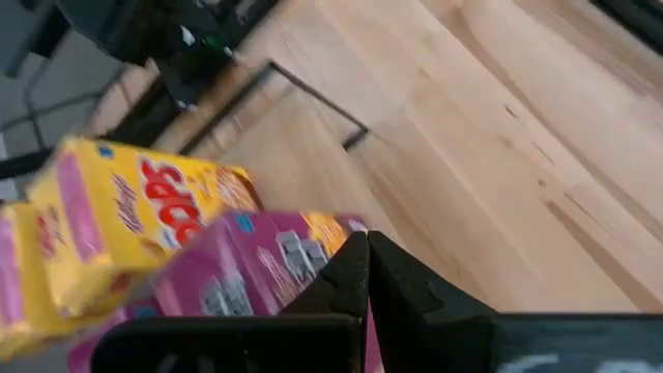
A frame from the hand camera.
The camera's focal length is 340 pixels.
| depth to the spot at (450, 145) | 0.341 meters |
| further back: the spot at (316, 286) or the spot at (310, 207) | the spot at (310, 207) |
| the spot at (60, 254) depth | 0.147 meters |
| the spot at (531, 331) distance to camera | 0.034 meters |
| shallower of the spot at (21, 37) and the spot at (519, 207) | the spot at (519, 207) |
